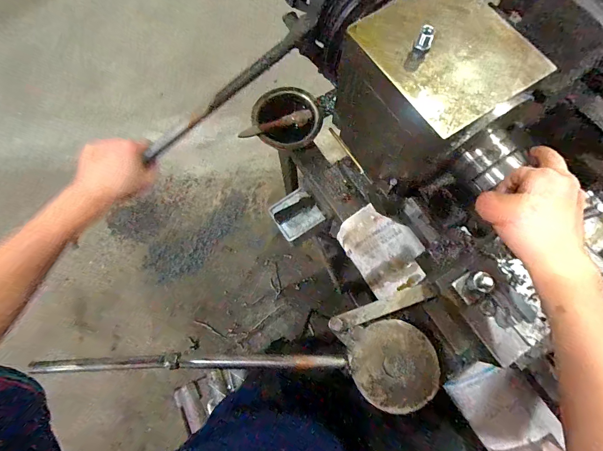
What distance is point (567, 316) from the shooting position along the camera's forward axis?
0.878ft

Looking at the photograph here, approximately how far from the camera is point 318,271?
128.0cm

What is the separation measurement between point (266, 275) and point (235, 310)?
0.184 m

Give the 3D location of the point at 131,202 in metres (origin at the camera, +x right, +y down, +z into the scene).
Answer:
(-0.719, -0.097, 1.317)

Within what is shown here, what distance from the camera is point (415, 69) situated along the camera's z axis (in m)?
0.339

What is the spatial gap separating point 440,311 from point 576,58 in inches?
16.39

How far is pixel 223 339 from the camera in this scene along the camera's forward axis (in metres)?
1.245

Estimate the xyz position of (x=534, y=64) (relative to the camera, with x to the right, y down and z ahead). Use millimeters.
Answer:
(247, -173, 338)

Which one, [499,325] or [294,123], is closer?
[499,325]

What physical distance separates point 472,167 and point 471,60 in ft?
0.386

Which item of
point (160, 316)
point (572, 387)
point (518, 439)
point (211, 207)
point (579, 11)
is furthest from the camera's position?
point (211, 207)

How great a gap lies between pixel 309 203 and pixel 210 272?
814 mm

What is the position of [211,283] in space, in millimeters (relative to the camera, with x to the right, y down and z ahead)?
(-379, 238, 1324)

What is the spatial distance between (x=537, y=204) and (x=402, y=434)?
0.409 m

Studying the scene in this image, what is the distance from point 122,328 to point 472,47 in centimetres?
135.6

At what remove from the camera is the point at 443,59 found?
0.344 meters

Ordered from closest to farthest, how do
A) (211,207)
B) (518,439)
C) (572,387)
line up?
(572,387), (518,439), (211,207)

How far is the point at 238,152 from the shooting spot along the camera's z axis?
1435 mm

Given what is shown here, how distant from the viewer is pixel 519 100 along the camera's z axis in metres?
0.330

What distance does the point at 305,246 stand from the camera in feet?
4.248

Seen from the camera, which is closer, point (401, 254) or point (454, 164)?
point (454, 164)

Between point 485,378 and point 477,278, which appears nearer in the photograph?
point 477,278

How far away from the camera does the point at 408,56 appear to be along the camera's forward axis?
0.343 metres
